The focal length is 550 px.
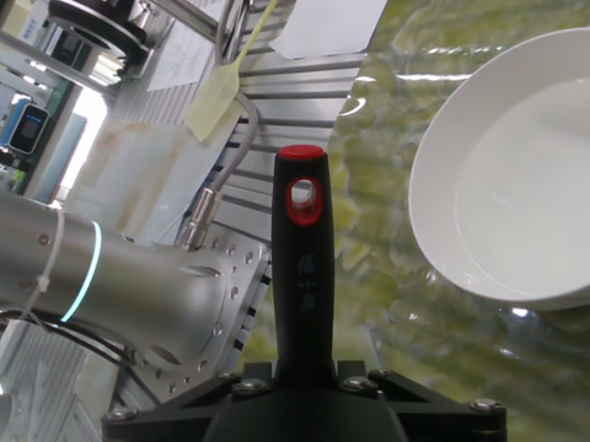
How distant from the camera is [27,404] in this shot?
1281 mm

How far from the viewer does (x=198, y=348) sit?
66.7cm

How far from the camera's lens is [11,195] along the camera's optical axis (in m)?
0.572

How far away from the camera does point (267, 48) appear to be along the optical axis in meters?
0.846

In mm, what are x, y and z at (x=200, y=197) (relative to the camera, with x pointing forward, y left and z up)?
(716, 120, 31)

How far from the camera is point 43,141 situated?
7.156ft

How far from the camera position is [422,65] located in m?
0.570

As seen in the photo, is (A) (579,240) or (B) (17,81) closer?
(A) (579,240)

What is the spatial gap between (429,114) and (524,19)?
4.56 inches

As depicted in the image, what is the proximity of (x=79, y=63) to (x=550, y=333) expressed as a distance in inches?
79.70

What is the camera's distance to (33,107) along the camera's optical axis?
2.175m

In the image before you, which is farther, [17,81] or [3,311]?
[17,81]

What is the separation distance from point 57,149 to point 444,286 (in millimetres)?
2089

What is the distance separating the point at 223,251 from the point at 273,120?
191mm

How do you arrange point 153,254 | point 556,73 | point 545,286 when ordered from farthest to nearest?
point 153,254 > point 556,73 > point 545,286

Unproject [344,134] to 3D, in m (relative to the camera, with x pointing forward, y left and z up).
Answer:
(0.625, -0.056, 0.098)

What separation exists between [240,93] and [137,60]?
2.533 ft

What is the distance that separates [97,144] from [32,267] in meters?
1.077

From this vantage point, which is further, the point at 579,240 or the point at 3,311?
the point at 3,311

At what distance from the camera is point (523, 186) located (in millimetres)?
401

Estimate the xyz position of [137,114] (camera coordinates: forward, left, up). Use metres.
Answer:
(1.387, 0.389, 0.263)

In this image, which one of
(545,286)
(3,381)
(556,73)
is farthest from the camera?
(3,381)

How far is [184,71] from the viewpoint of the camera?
124.6cm
